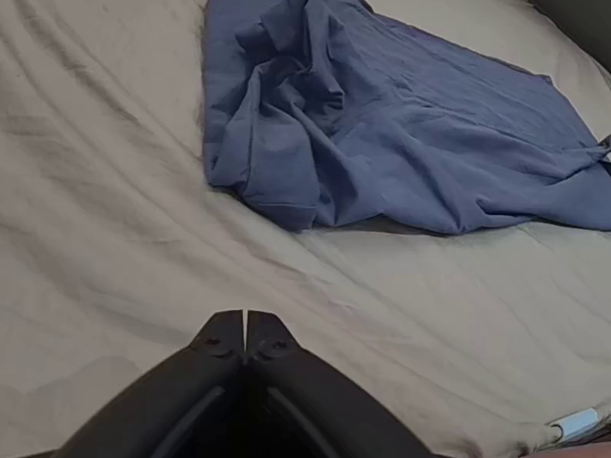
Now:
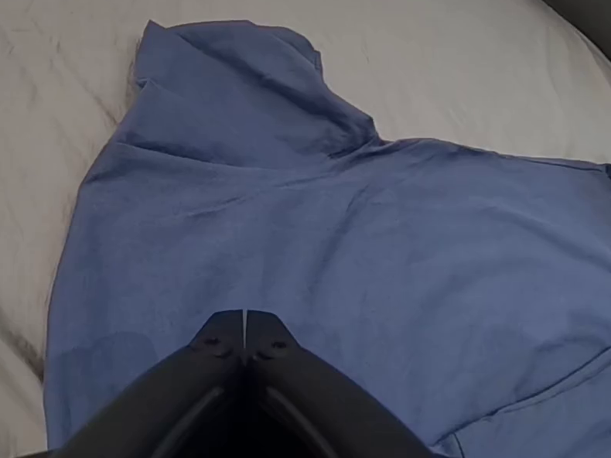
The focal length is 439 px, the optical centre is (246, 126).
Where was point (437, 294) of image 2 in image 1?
[449, 164]
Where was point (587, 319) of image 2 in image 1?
[572, 224]
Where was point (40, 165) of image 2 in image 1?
[186, 48]
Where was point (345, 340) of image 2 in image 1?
[386, 166]
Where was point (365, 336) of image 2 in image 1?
[400, 169]
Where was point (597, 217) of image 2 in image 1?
[586, 171]
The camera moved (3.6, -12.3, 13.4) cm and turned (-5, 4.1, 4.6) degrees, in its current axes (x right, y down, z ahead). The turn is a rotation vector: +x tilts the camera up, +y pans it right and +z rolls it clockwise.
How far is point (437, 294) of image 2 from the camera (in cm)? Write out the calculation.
In image 1: (449, 164)
Lens distortion: too large to triangulate
Depth by eye ≈ 25.8 cm
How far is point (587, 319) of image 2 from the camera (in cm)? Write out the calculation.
In image 1: (572, 224)
Lens distortion: too large to triangulate
Depth by eye ≈ 28.1 cm
